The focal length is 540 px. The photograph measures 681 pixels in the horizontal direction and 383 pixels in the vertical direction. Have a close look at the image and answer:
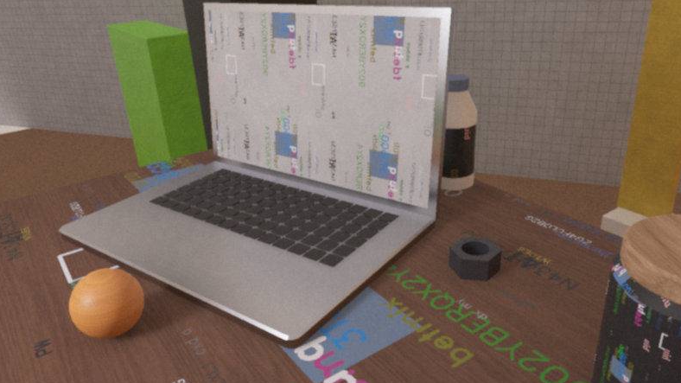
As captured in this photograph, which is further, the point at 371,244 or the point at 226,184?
the point at 226,184

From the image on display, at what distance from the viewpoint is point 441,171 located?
1.735 ft

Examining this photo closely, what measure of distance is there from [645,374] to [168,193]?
1.684 ft

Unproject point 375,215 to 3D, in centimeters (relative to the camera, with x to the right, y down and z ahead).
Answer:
(3.6, 2.5, 55.1)

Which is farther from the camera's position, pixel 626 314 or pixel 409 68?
pixel 409 68

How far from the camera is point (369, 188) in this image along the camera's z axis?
1.904 feet

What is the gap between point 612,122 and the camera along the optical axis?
262.5 centimetres

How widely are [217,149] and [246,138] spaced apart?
0.201 ft

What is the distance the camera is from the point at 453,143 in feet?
1.978

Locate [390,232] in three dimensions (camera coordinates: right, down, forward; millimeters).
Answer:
(48, 39, 520)

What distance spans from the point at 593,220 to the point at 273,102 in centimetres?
219.6

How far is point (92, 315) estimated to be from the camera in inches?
15.39

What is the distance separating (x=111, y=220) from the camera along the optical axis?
0.578 m

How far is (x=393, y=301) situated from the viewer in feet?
1.443

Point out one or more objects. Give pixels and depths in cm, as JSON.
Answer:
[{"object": "nut", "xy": [474, 264], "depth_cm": 45.2}, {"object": "bottle", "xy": [459, 136], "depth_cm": 59.8}, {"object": "ball", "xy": [106, 303], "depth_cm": 39.3}, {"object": "laptop", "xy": [295, 165], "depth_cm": 63.7}]

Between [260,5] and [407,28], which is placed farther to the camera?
[260,5]

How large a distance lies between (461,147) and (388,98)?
119mm

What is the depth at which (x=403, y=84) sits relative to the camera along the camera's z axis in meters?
0.523
